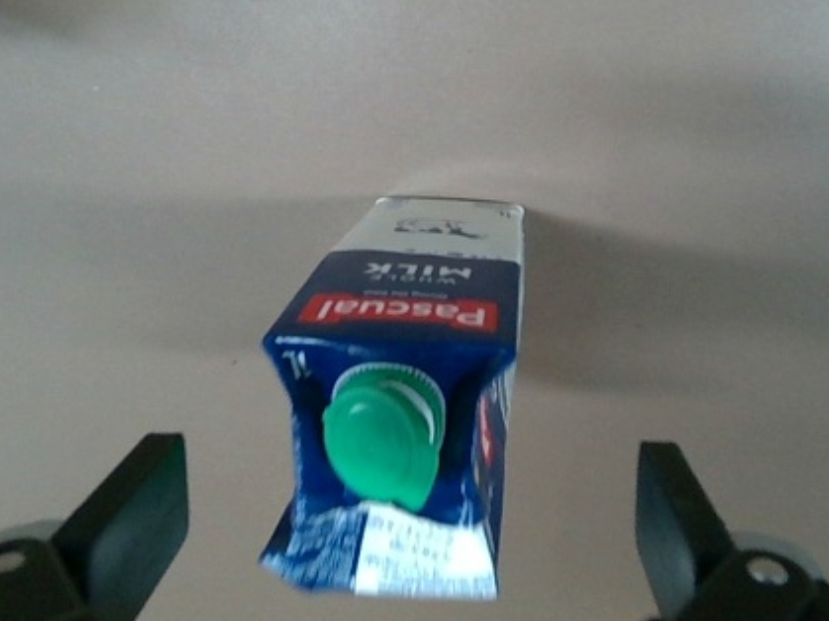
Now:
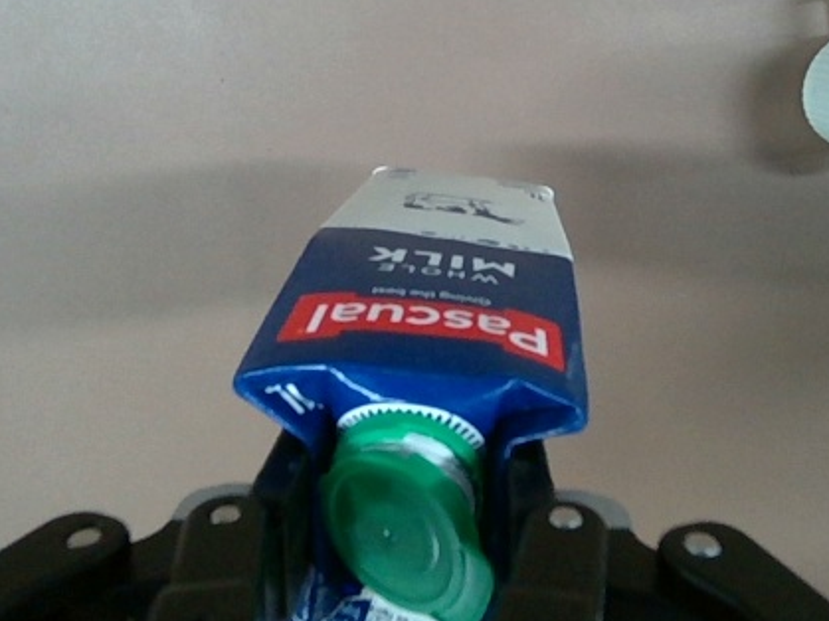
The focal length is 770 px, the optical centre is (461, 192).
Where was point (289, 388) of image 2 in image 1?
moved
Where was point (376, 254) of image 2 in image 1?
moved
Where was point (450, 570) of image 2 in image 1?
moved
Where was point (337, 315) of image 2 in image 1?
moved
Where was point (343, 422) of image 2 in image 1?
moved
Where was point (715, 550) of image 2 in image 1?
on the gripper
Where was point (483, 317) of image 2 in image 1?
moved
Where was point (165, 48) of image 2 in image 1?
[539, 193]
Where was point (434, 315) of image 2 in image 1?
moved
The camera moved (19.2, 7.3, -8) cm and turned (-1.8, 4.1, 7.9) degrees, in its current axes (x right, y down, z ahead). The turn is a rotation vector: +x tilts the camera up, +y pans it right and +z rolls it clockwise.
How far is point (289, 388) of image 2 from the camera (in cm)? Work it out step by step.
Same point in image 1: it moved, so can't triangulate
Depth by eye ≈ 13.7 cm
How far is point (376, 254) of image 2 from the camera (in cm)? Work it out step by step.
Same point in image 1: it moved, so can't triangulate
Depth by eye ≈ 17.8 cm
